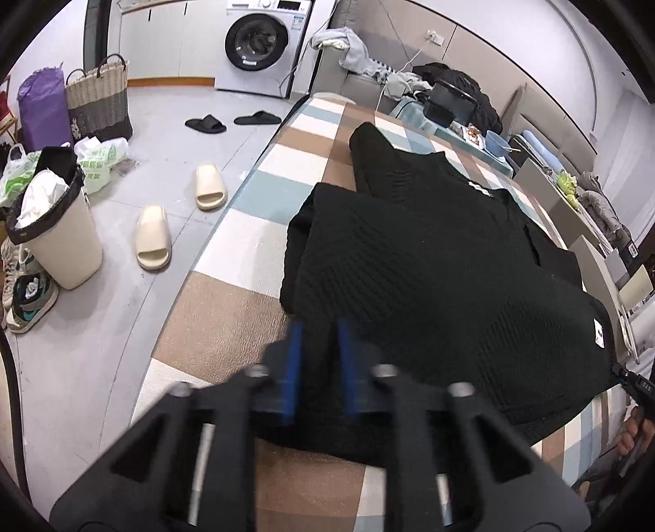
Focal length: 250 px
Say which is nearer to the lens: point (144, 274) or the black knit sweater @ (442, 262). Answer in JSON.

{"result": "black knit sweater @ (442, 262)"}

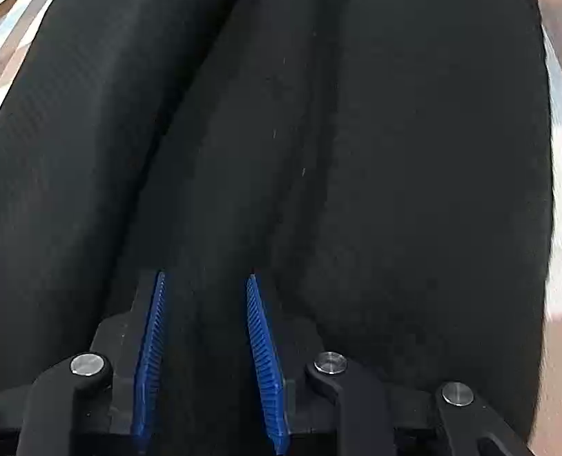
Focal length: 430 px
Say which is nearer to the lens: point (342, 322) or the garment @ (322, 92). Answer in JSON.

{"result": "point (342, 322)"}

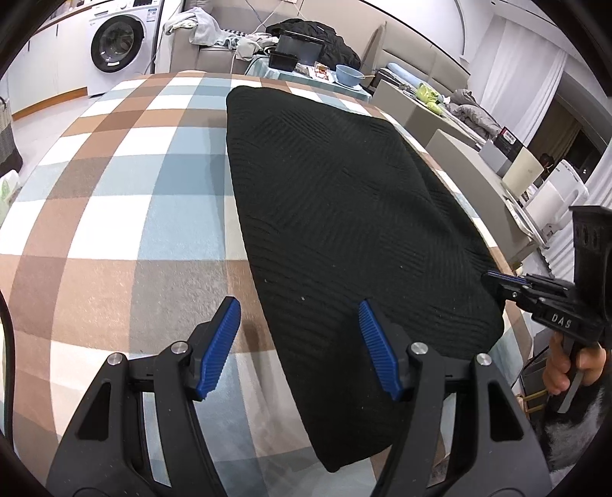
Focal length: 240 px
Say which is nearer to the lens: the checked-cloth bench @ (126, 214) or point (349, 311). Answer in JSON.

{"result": "point (349, 311)"}

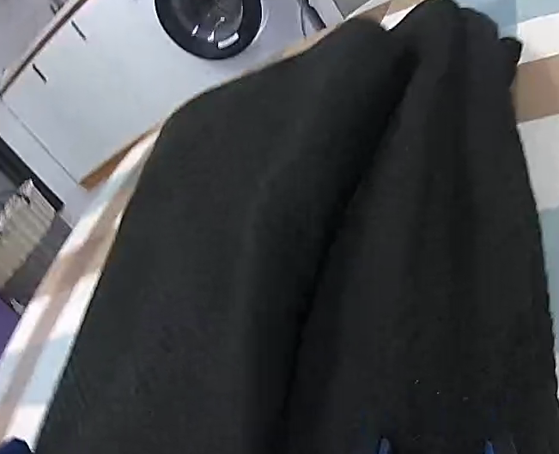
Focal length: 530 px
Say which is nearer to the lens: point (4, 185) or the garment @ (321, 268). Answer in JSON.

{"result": "garment @ (321, 268)"}

